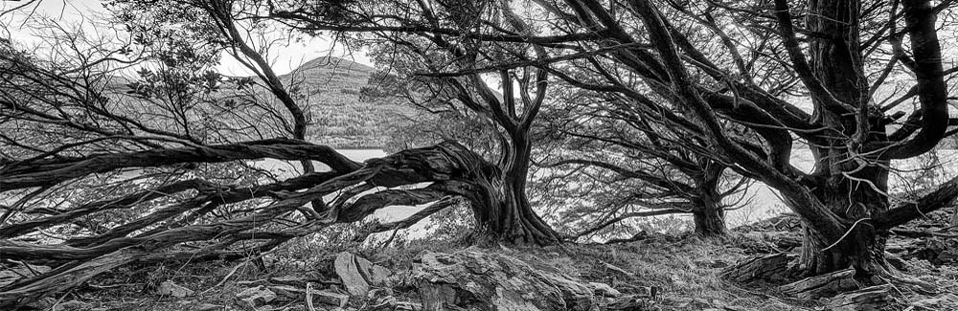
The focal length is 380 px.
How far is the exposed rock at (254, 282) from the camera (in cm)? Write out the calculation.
Edge pixels: (237, 284), (268, 282)
Actual span ~ 18.9 cm
Span in pixels = sqrt((268 - 237)**2 + (284 - 282)**2) = 31 px
Depth = focal length * actual span / span in pixels = 380 * 18.9 / 31 = 231.7 cm
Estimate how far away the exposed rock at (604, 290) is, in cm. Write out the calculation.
Edge pixels: (587, 284), (621, 295)
Actual span ~ 24.5 cm
Span in pixels = sqrt((621 - 587)**2 + (295 - 284)**2) = 36 px
Depth = focal length * actual span / span in pixels = 380 * 24.5 / 36 = 258.6 cm
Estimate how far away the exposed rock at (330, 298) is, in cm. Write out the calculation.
Edge pixels: (309, 293), (349, 300)
Actual span ~ 22.9 cm
Span in pixels = sqrt((349 - 309)**2 + (300 - 293)**2) = 41 px
Depth = focal length * actual span / span in pixels = 380 * 22.9 / 41 = 212.2 cm
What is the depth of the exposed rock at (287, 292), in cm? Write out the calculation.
Edge pixels: (268, 287), (305, 293)
Actual span ~ 21.6 cm
Span in pixels = sqrt((305 - 268)**2 + (293 - 287)**2) = 37 px
Depth = focal length * actual span / span in pixels = 380 * 21.6 / 37 = 221.8 cm
